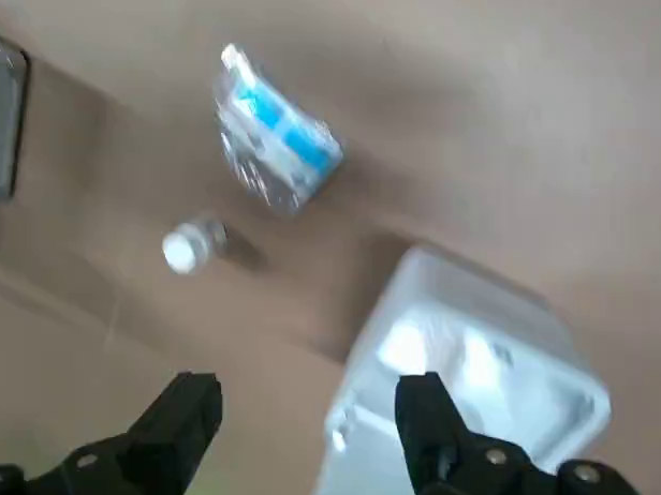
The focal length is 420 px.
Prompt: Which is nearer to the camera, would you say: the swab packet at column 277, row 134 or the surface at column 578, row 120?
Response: surface at column 578, row 120

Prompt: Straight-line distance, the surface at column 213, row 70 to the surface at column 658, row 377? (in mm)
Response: 465

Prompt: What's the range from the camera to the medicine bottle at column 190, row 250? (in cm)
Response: 34.1

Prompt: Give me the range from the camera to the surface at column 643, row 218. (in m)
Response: 0.313

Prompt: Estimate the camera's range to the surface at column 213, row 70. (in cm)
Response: 34.9

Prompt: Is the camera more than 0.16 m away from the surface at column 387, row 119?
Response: Yes

